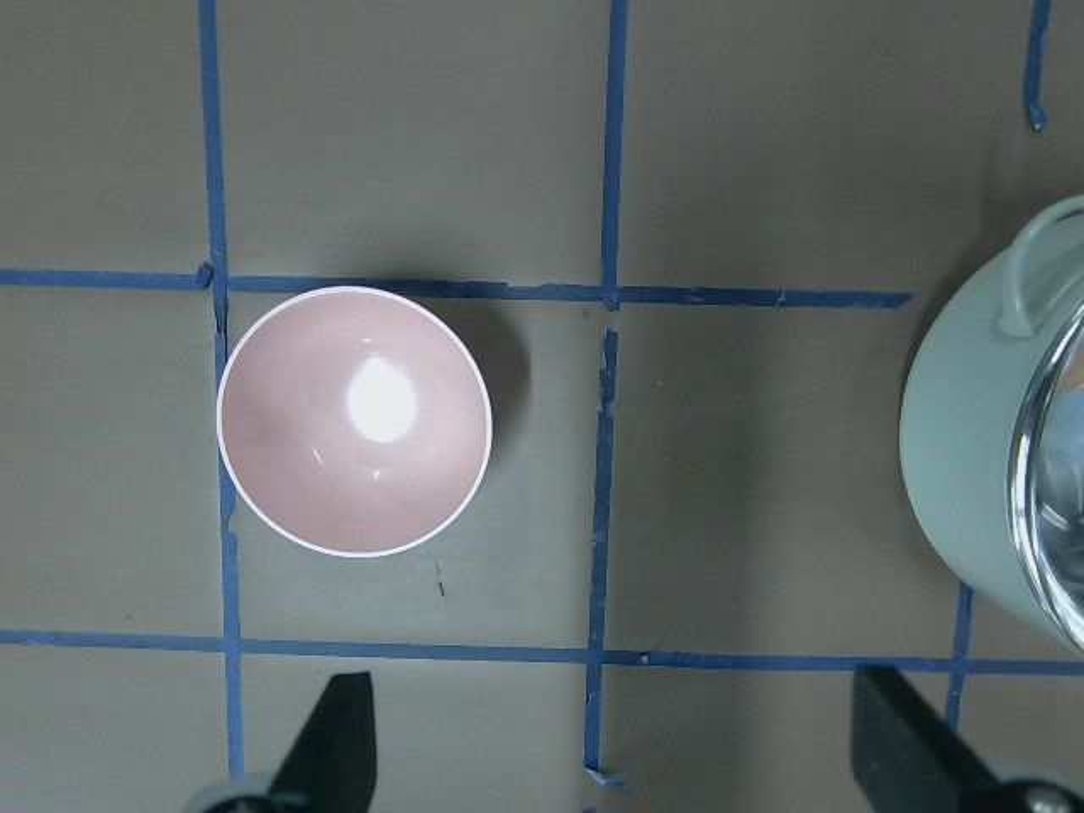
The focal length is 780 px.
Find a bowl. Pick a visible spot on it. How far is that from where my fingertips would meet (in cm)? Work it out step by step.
Where the fingertips would meet: at (607, 690), depth ≈ 16.0 cm
Bowl: at (356, 419), depth ≈ 48.6 cm
Forward = object depth - fingertip depth = 48.6 - 16.0 = 32.6 cm
Right of the fingertips ≈ -13.2 cm
Down from the fingertips ≈ -5.0 cm
Straight-line distance = √(forward² + right² + down²) = √(32.6² + (-13.2)² + (-5.0)²) = 35.5 cm
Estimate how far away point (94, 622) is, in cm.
51.6
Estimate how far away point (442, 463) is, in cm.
47.8
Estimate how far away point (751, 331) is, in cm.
48.1
